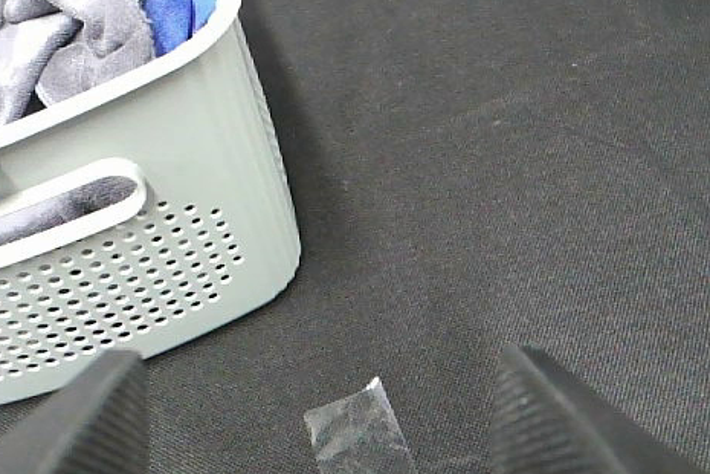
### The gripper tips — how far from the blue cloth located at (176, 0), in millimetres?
roughly 442 mm

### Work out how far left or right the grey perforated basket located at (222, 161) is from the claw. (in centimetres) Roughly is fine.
left 4 cm

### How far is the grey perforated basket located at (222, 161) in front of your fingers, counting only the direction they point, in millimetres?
roughly 233 mm

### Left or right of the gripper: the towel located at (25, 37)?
left

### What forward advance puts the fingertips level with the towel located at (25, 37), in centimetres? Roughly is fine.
roughly 39 cm

